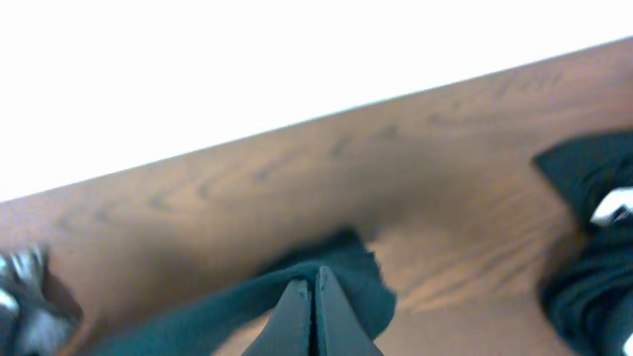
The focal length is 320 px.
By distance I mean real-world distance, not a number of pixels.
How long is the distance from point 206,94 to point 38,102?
0.830 feet

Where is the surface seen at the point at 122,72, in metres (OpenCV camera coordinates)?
(-0.279, -0.151, 0.465)

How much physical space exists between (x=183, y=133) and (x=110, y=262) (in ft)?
0.814

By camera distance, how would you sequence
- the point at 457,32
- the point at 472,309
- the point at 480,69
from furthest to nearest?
the point at 480,69 → the point at 457,32 → the point at 472,309

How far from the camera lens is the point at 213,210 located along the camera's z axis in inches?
21.00

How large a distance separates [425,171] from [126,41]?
0.459 metres

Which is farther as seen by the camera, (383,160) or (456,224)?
(383,160)

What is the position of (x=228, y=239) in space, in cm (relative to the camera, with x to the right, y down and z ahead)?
(-13.1, 9.9, 49.8)

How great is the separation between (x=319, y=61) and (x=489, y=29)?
26.0 cm

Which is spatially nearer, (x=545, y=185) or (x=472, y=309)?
(x=472, y=309)

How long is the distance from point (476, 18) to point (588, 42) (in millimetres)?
223

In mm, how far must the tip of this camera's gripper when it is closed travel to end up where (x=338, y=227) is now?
377

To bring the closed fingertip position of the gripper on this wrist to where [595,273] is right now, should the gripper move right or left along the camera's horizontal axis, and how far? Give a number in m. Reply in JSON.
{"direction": "right", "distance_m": 0.280}

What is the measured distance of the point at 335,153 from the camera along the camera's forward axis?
53.5 centimetres

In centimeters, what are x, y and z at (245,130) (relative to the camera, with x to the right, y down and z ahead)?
(-12.5, -8.6, 59.4)

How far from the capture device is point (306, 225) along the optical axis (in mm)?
480

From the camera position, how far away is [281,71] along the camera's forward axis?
498 millimetres

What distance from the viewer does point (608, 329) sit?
0.298 m

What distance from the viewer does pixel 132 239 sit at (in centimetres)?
54.0

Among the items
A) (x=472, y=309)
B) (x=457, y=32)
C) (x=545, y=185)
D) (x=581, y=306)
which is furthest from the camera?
(x=457, y=32)

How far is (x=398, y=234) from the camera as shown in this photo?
0.441 metres

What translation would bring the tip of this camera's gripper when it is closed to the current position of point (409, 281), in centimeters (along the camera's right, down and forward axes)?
(12.3, 9.9, 31.3)

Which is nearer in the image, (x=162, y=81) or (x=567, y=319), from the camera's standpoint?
(x=567, y=319)

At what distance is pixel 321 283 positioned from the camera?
0.269 feet

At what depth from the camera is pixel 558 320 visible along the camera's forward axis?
1.091 feet

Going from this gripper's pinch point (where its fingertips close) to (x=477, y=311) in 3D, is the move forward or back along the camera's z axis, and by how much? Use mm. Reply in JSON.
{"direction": "forward", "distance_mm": 278}

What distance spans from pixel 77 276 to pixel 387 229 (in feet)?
1.667
